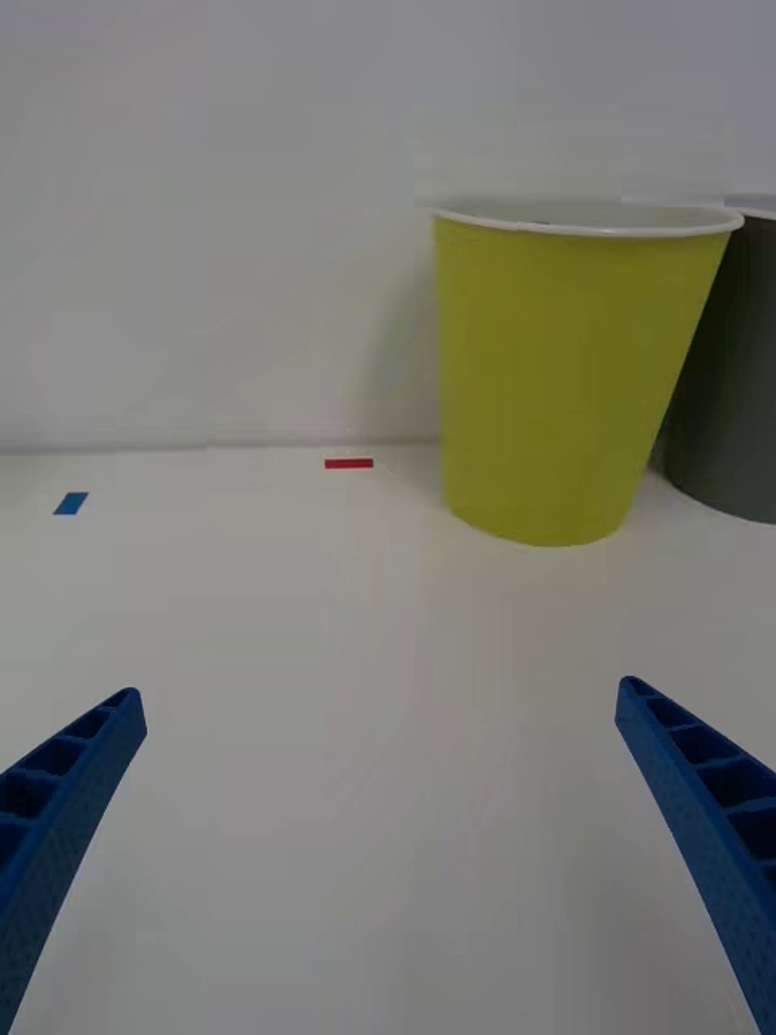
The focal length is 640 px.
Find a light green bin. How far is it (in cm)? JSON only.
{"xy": [566, 380], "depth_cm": 41.0}
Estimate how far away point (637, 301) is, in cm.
37.6
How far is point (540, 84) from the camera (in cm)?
48.7
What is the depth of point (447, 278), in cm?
42.5
